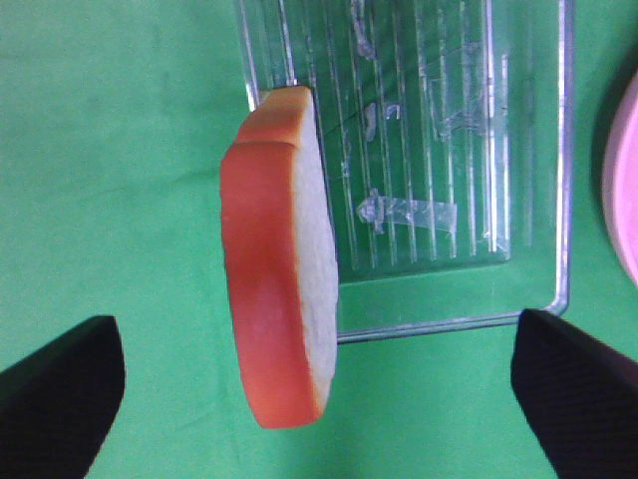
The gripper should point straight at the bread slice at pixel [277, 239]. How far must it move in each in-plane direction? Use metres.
0.010 m left, 0.021 m up
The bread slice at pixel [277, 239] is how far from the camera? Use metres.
around 0.129 m
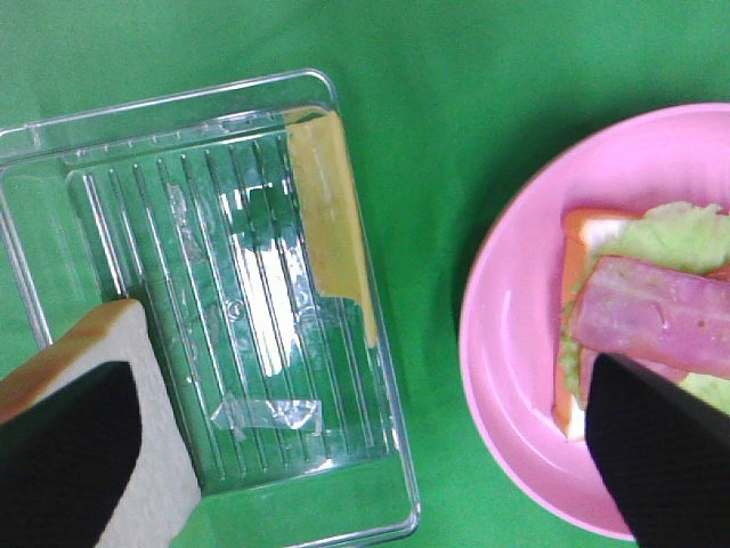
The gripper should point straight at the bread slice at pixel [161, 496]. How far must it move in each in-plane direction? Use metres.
0.085 m left, 0.114 m down
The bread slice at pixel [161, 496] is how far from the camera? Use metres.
around 0.244 m
